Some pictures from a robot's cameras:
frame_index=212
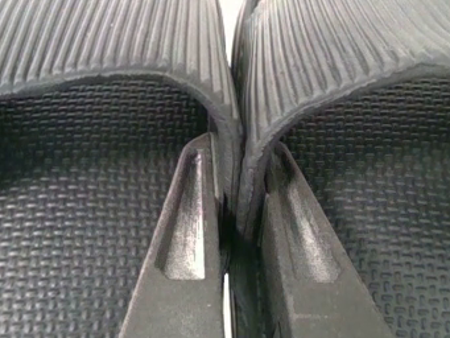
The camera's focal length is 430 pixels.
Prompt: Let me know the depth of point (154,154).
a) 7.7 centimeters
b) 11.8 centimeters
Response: b) 11.8 centimeters

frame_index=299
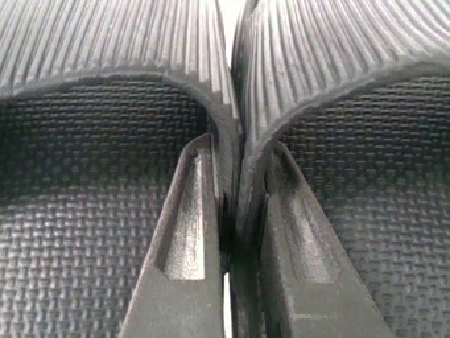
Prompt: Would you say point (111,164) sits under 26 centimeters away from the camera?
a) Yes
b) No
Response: a) Yes

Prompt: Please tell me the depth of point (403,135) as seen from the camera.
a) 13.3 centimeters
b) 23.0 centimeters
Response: a) 13.3 centimeters

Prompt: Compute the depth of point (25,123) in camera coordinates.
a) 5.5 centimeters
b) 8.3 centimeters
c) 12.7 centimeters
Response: c) 12.7 centimeters

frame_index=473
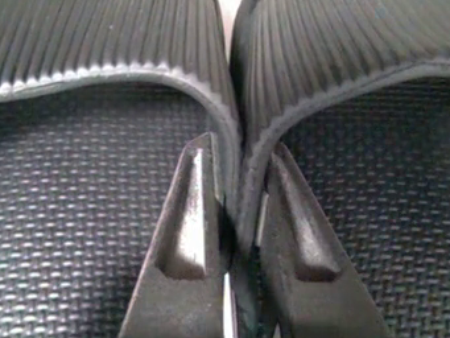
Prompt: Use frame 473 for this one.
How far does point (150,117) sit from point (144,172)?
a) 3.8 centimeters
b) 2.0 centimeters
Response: b) 2.0 centimeters

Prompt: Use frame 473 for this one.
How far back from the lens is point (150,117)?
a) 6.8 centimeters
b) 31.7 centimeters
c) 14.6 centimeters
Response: c) 14.6 centimeters

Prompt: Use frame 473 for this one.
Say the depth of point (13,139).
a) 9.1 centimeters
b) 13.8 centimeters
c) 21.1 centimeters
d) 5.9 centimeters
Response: b) 13.8 centimeters

